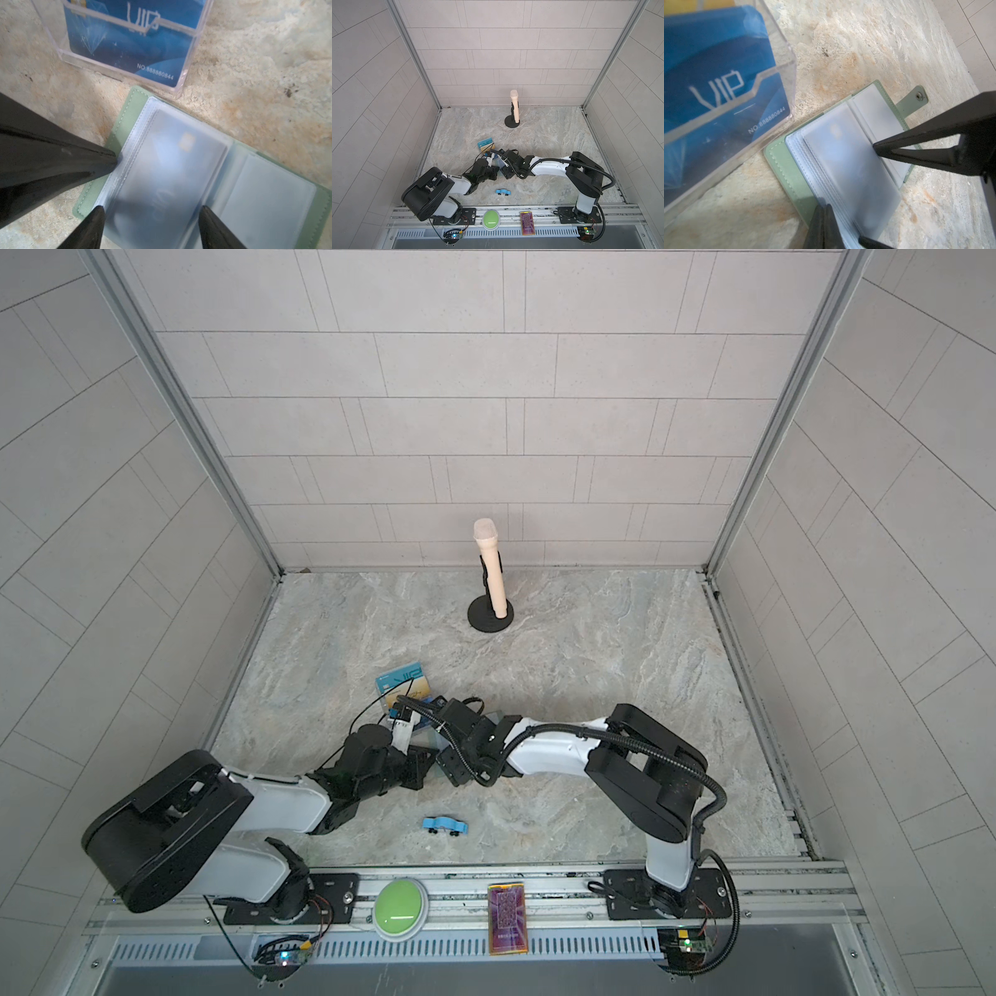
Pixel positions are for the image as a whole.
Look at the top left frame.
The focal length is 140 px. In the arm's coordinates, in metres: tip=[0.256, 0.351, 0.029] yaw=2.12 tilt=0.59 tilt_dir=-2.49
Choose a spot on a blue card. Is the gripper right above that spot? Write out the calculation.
Blue card: at (172, 168)
Spot straight below the gripper: (147, 212)
Error right in the image ~ 0.017 m
Error up in the image ~ 0.028 m
Image right, in the arm's axes = (cos(yaw), sin(yaw)) = (cos(2.12), sin(2.12)) = (-0.522, 0.853)
Image up, in the arm's axes = (-sin(yaw), cos(yaw)) = (-0.853, -0.522)
Move = error right * image right + error up * image up = 0.017 * (-0.522, 0.853) + 0.028 * (-0.853, -0.522) = (-0.033, 0.000) m
Goal = tip + move = (0.256, 0.351) + (-0.033, 0.000) = (0.223, 0.351) m
Length of the move = sqrt((-0.033)**2 + 0.000**2) = 0.033 m
Lined up (within 0.02 m)? 0.033 >= 0.02, so no
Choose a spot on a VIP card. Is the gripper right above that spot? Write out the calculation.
VIP card: at (129, 42)
Spot straight below the gripper: (147, 212)
Error right in the image ~ -0.011 m
Error up in the image ~ 0.104 m
Image right, in the arm's axes = (cos(yaw), sin(yaw)) = (cos(2.12), sin(2.12)) = (-0.522, 0.853)
Image up, in the arm's axes = (-sin(yaw), cos(yaw)) = (-0.853, -0.522)
Move = error right * image right + error up * image up = -0.011 * (-0.522, 0.853) + 0.104 * (-0.853, -0.522) = (-0.083, -0.064) m
Goal = tip + move = (0.256, 0.351) + (-0.083, -0.064) = (0.173, 0.287) m
Length of the move = sqrt((-0.083)**2 + (-0.064)**2) = 0.105 m
Lined up (within 0.02 m)? 0.105 >= 0.02, so no
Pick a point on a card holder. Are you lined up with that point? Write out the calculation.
Card holder: at (129, 112)
Spot straight below the gripper: (147, 212)
Error right in the image ~ -0.015 m
Error up in the image ~ 0.066 m
Image right, in the arm's axes = (cos(yaw), sin(yaw)) = (cos(2.12), sin(2.12)) = (-0.522, 0.853)
Image up, in the arm's axes = (-sin(yaw), cos(yaw)) = (-0.853, -0.522)
Move = error right * image right + error up * image up = -0.015 * (-0.522, 0.853) + 0.066 * (-0.853, -0.522) = (-0.048, -0.047) m
Goal = tip + move = (0.256, 0.351) + (-0.048, -0.047) = (0.208, 0.304) m
Length of the move = sqrt((-0.048)**2 + (-0.047)**2) = 0.067 m
Lined up (within 0.02 m)? 0.067 >= 0.02, so no
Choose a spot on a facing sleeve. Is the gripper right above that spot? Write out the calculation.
Facing sleeve: at (267, 194)
Spot straight below the gripper: (147, 212)
Error right in the image ~ 0.082 m
Error up in the image ~ 0.012 m
Image right, in the arm's axes = (cos(yaw), sin(yaw)) = (cos(2.12), sin(2.12)) = (-0.522, 0.853)
Image up, in the arm's axes = (-sin(yaw), cos(yaw)) = (-0.853, -0.522)
Move = error right * image right + error up * image up = 0.082 * (-0.522, 0.853) + 0.012 * (-0.853, -0.522) = (-0.053, 0.064) m
Goal = tip + move = (0.256, 0.351) + (-0.053, 0.064) = (0.203, 0.415) m
Length of the move = sqrt((-0.053)**2 + 0.064**2) = 0.083 m
Lined up (within 0.02 m)? 0.083 >= 0.02, so no
